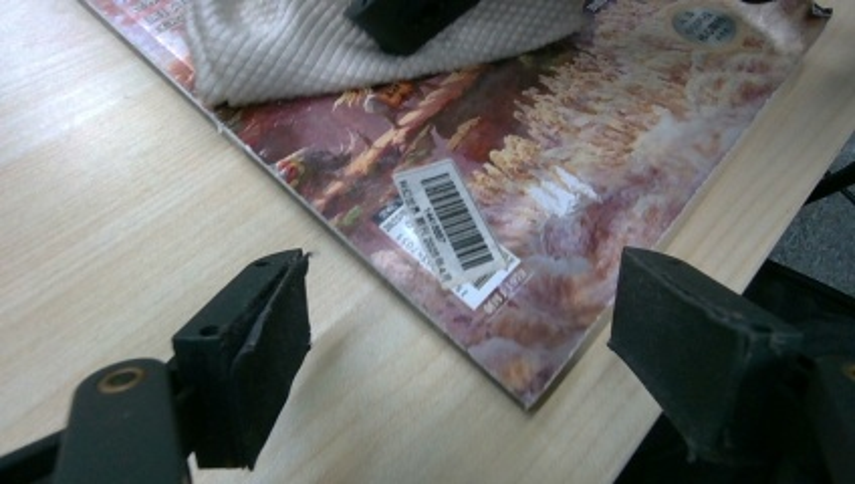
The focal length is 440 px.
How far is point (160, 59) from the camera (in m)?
0.154
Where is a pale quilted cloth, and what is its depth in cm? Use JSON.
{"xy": [277, 49], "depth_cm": 13.7}
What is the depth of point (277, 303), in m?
0.075
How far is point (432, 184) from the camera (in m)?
0.130
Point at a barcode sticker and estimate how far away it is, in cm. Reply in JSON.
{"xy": [454, 236], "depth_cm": 12.2}
